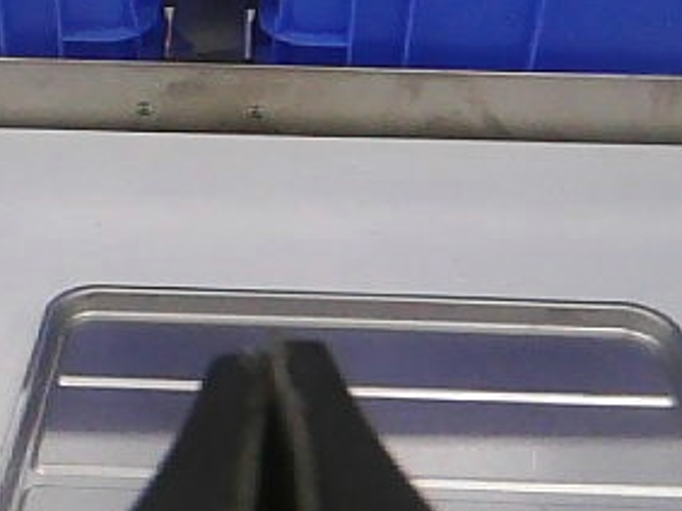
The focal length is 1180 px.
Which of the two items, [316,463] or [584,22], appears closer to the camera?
[316,463]

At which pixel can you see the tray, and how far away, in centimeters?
(521, 444), 41.0 centimeters

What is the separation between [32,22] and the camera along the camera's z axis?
1.881 ft

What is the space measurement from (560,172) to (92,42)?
239 mm

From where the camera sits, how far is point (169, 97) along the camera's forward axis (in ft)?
1.94

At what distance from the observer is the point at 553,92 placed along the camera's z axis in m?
0.60

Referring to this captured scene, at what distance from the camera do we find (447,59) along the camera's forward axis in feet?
1.98

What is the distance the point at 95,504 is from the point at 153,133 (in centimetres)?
26.5

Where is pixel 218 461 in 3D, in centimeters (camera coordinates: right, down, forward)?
(-0.9, 1.6, 9.2)

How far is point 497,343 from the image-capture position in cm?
45.8

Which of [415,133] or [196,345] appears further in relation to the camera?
[415,133]

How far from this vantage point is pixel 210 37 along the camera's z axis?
1.982 feet

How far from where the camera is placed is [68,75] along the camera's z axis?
0.58 m

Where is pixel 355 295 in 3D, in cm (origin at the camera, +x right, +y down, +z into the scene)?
(0.5, 1.5, 46.1)

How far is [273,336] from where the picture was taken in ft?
1.48

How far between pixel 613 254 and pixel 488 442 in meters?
0.14

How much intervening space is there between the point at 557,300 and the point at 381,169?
13.4 cm

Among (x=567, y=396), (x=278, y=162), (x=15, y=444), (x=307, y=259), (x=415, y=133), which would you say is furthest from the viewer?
(x=415, y=133)
